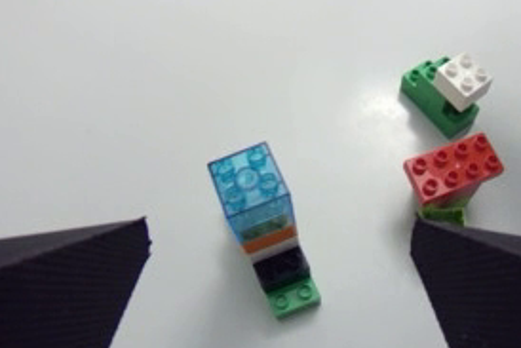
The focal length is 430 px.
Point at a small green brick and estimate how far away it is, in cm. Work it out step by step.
Pixel: (299, 295)
Opposite edges: (270, 307), (317, 289)
Size in pixels = √((317 − 270)² + (307 − 289)²) = 50 px
Physical size ≈ 3.1 cm
Distance = focal length × physical size / size in pixels = 430 × 3.1 / 50 = 26.7 cm
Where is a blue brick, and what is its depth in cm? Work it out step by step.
Pixel: (251, 189)
Opposite edges: (238, 153), (266, 230)
Size in pixels = √((266 − 238)² + (230 − 153)²) = 82 px
Physical size ≈ 4.1 cm
Distance = focal length × physical size / size in pixels = 430 × 4.1 / 82 = 21.5 cm
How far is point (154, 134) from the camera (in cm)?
35.8
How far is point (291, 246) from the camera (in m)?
0.249
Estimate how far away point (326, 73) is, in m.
0.377
